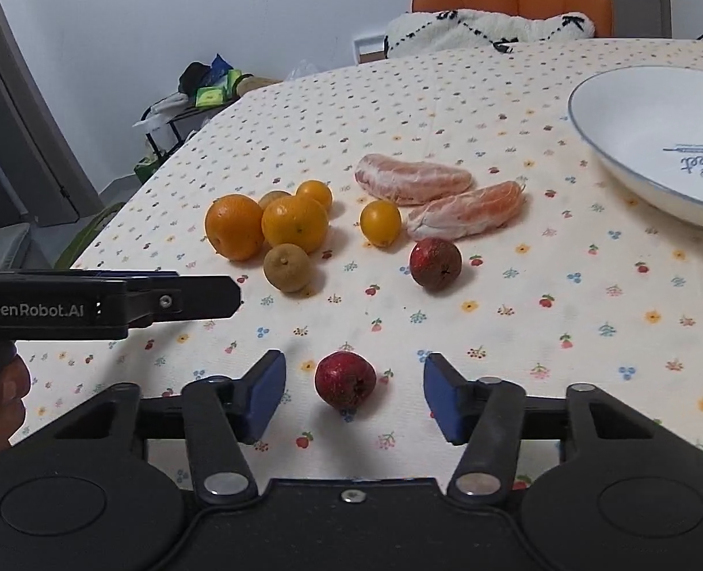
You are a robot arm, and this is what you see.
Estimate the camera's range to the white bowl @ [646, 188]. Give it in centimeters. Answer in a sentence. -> Relative to the camera, the white bowl @ [646, 188] sits at a depth of 16.9 cm.
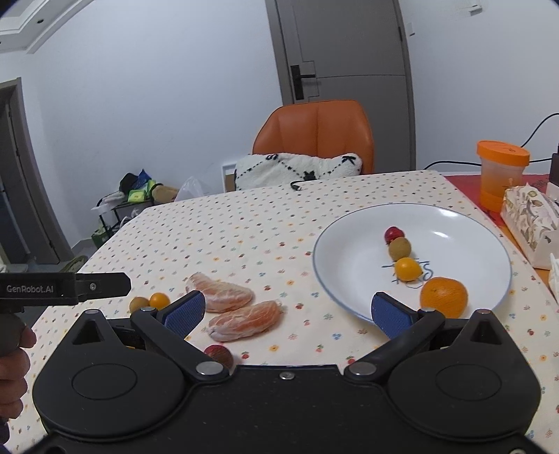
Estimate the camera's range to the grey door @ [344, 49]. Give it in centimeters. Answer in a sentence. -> Relative to the camera, the grey door @ [344, 49] sits at a depth of 134.0 cm.
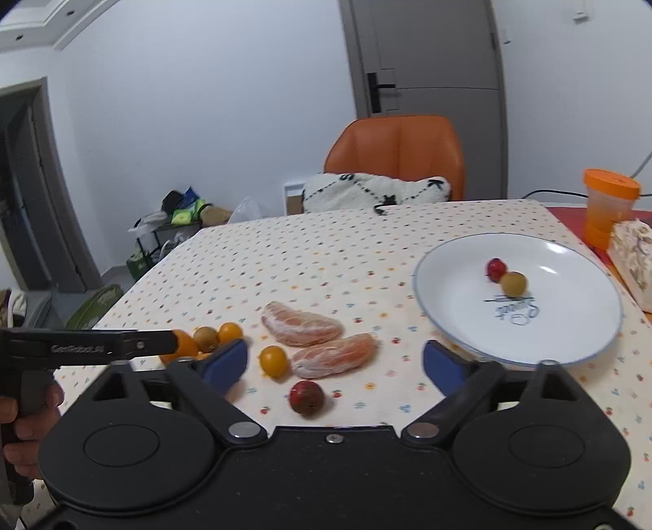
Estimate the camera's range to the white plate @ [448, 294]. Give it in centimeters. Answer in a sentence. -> Relative to the camera, the white plate @ [448, 294] sits at a depth of 28.6 cm.
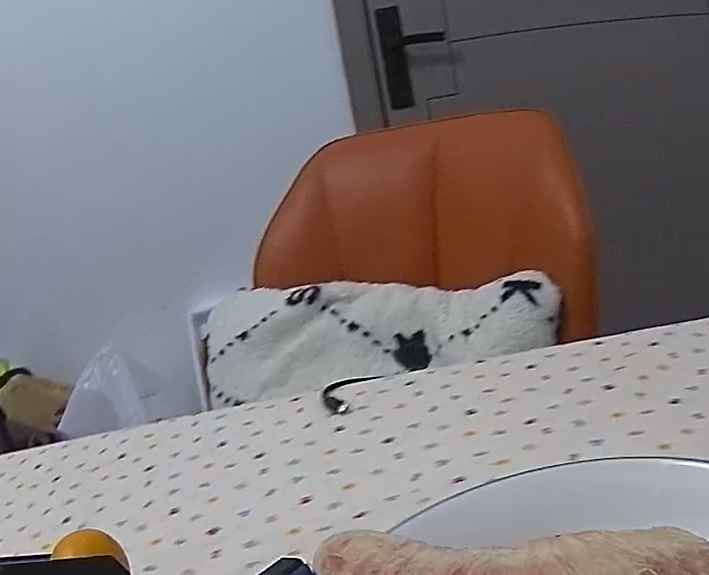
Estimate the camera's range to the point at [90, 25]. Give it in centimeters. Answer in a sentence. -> Relative to the camera, the point at [90, 25] sits at a depth of 170.4 cm.
